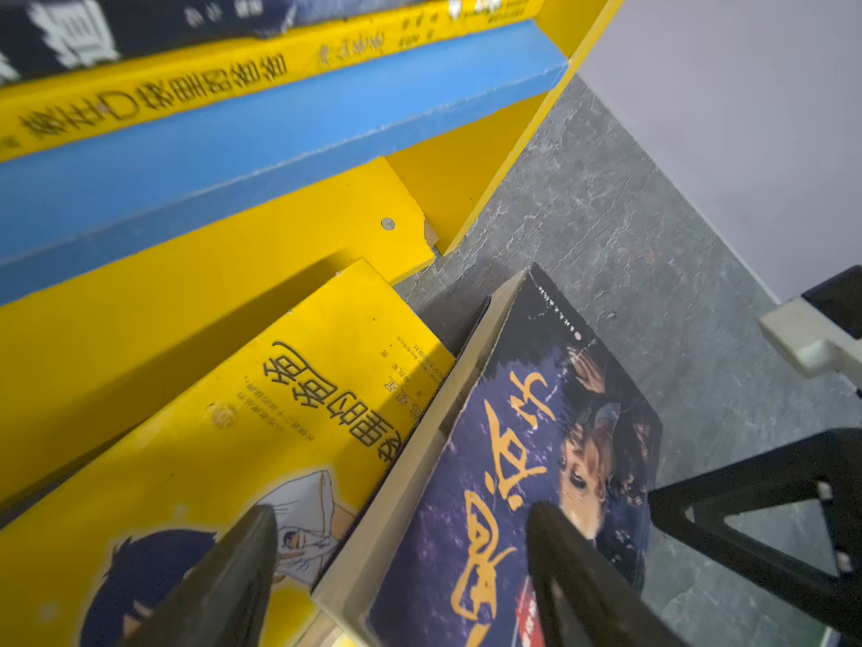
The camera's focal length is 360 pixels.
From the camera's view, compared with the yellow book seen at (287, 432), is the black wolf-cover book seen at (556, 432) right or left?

right

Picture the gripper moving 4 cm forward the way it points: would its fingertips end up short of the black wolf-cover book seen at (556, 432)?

yep

